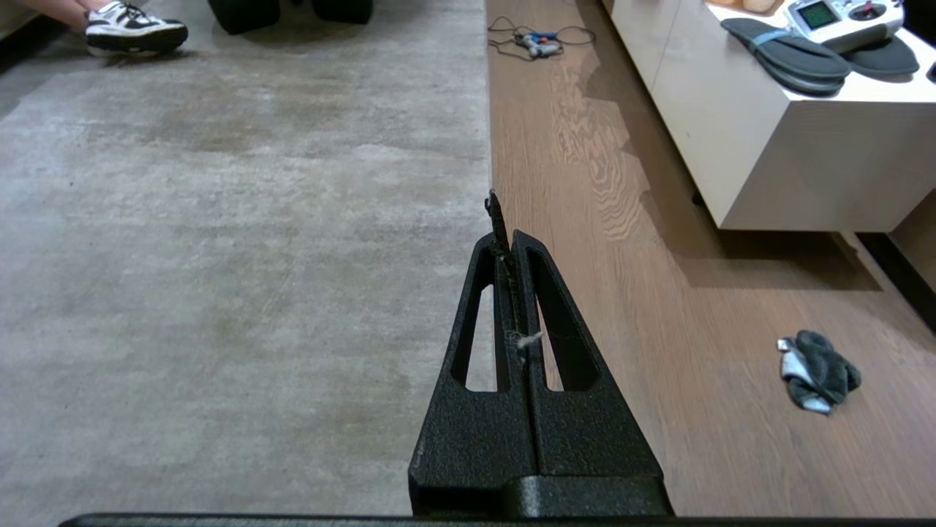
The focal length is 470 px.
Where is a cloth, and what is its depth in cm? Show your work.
Position in the image: (820, 375)
Edges: (789, 394), (833, 348)
Size in pixels = sqrt((833 - 789)^2 + (394 - 348)^2) = 64 px
Real size: about 11.4 cm
Distance = focal length * real size / size in pixels = 470 * 11.4 / 64 = 83.7 cm
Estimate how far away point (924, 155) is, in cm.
85.6
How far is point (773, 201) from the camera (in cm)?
93.6
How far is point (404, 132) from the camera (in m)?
1.388
